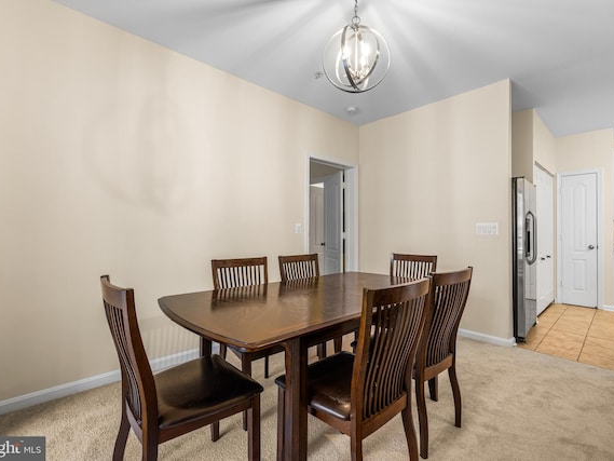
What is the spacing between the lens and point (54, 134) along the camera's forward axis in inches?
84.4

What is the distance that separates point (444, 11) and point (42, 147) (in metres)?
2.83

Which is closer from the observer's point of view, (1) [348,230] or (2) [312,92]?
(2) [312,92]

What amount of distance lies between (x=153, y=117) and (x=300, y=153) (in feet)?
5.31

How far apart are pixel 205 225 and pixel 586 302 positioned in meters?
5.46

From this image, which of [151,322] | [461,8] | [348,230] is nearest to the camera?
[461,8]

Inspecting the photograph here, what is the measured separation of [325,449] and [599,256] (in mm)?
5004

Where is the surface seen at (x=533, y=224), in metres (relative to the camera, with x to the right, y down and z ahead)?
(2.46, -0.07, 3.28)

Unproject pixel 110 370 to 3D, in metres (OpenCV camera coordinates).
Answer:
(-1.47, 1.05, 2.36)

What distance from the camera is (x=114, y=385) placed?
2.32 m

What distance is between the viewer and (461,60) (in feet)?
8.77

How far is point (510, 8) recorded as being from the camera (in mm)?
2012

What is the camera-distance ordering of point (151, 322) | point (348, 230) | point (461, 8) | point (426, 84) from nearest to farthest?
point (461, 8), point (151, 322), point (426, 84), point (348, 230)

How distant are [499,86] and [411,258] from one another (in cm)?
197

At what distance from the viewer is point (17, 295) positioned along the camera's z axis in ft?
6.61

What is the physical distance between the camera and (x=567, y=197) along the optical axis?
463cm

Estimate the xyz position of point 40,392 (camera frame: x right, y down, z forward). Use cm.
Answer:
(-175, 106, 208)

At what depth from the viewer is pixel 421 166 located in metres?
3.70

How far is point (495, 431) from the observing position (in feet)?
5.66

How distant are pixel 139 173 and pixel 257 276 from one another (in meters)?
1.25

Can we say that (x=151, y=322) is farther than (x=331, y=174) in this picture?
No

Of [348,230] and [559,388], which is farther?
[348,230]

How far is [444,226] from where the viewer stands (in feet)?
11.5
